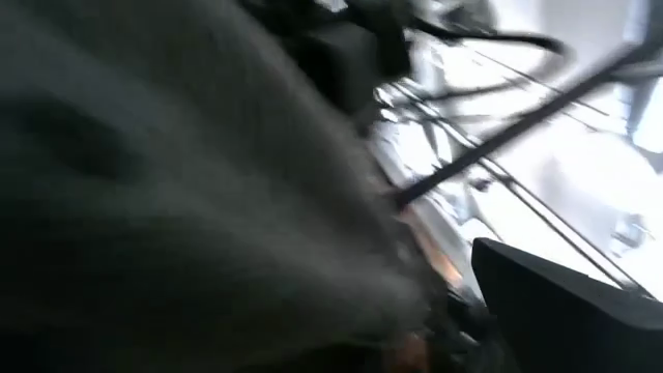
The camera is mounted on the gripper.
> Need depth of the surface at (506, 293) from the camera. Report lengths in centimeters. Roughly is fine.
about 9 centimetres
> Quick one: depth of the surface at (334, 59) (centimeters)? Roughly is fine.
about 16 centimetres
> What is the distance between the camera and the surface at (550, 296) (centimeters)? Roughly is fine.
about 7 centimetres
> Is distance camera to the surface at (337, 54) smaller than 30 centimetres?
yes
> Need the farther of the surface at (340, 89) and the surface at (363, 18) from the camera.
the surface at (363, 18)
